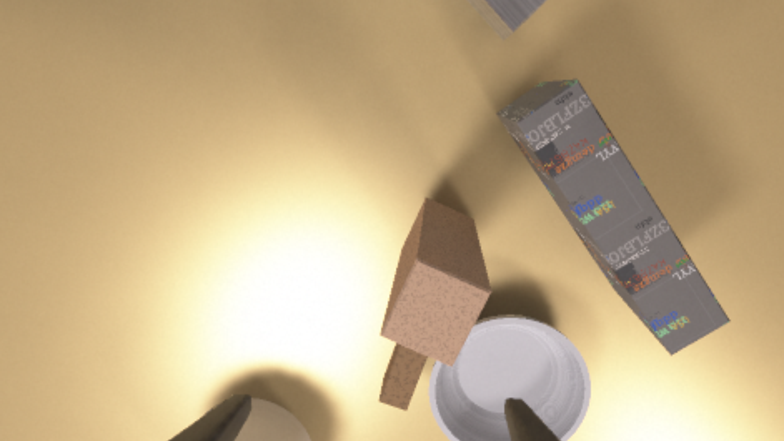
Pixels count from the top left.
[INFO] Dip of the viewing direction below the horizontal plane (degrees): 75
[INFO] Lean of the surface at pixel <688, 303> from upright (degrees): 90
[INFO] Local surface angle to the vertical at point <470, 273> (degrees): 1
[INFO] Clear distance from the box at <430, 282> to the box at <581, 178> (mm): 39
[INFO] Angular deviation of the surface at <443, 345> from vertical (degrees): 90
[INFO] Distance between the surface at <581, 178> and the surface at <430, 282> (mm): 68
